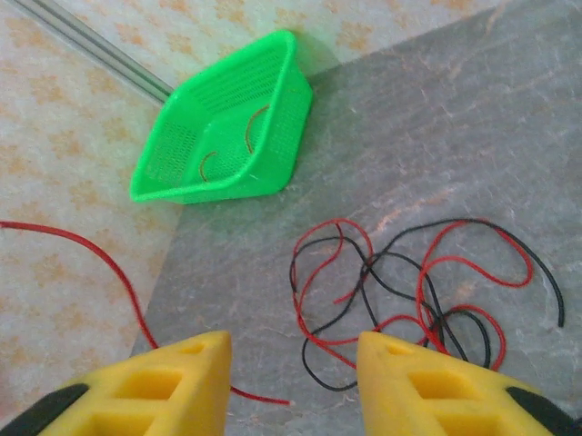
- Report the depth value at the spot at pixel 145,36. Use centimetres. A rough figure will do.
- around 63 centimetres
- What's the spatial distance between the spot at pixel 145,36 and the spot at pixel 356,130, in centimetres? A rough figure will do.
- around 43 centimetres
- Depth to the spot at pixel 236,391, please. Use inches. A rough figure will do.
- around 17 inches
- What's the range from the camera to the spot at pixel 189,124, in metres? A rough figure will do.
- around 0.75 metres
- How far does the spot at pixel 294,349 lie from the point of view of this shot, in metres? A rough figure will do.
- around 0.40 metres
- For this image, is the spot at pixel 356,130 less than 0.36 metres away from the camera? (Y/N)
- N
